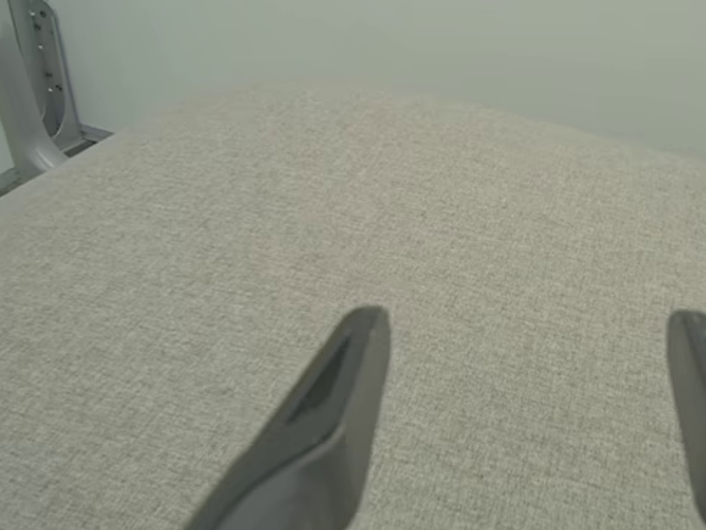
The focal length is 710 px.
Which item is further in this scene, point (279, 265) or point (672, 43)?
point (672, 43)

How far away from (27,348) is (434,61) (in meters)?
0.604

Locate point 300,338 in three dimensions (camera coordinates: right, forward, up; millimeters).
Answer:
(-18, 266, -27)

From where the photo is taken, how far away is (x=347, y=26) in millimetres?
805

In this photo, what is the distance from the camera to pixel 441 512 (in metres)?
0.203

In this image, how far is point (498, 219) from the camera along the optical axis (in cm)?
33.1

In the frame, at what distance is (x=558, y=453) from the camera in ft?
0.710

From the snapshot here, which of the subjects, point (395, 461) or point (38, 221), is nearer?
point (395, 461)

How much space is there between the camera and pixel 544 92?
29.04 inches

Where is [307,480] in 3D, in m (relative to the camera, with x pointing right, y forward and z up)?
(-0.005, 0.079, -0.024)

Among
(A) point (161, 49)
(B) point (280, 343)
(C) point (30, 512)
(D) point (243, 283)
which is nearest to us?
(C) point (30, 512)

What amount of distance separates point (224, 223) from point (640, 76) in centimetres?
52.6

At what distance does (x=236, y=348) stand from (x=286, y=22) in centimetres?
65.5

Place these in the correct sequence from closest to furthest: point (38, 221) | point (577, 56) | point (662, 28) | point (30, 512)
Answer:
point (30, 512), point (38, 221), point (662, 28), point (577, 56)

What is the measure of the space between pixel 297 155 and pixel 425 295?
5.45 inches

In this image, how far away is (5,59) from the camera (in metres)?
0.873

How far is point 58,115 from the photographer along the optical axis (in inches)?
40.83

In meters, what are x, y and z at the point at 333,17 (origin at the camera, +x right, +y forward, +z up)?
(-0.018, 0.808, 0.276)

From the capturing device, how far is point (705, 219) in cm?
33.7

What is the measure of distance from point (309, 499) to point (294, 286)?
0.213m

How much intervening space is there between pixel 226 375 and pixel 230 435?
0.090ft

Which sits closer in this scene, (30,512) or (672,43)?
(30,512)

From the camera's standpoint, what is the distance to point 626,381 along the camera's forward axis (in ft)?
0.785
